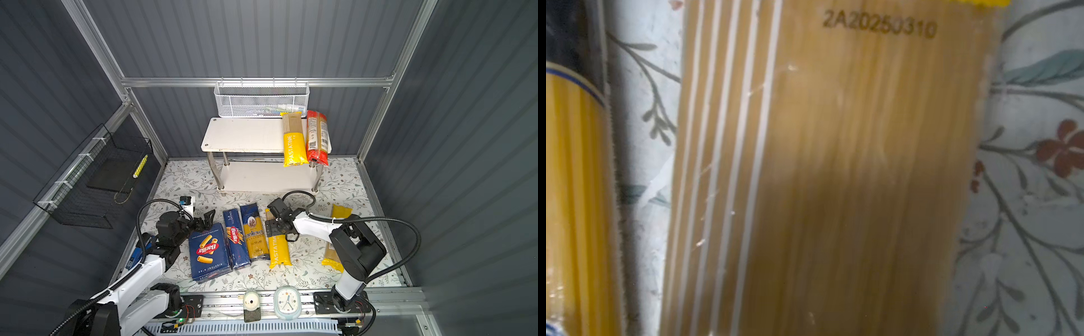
Guess how far the floor PASTATIME bag at (820,192) is from the lens. Tell me briefly. 8.3 centimeters, roughly.
How far apart are the point at (923,291) and the floor PASTATIME bag at (820,192) in real space, point to point? Answer in a sentence. It comes to 3.6 centimeters.
Which would the camera see as farther away: the point at (972,186) or the point at (815,226)? Answer in a sentence. The point at (972,186) is more distant.
Estimate depth: the point at (946,108). Tell me briefly. 8.2 centimeters from the camera.
i need the depth for the point at (923,291)
Tell me briefly. 8.7 centimeters from the camera.
So how far away from us is the point at (796,47) in this picture? Answer in a sentence. It's roughly 8.3 centimeters from the lens.
Work out how far the point at (557,282) is from the camera's viewpoint. Tell me briefly. About 9.7 centimeters from the camera.
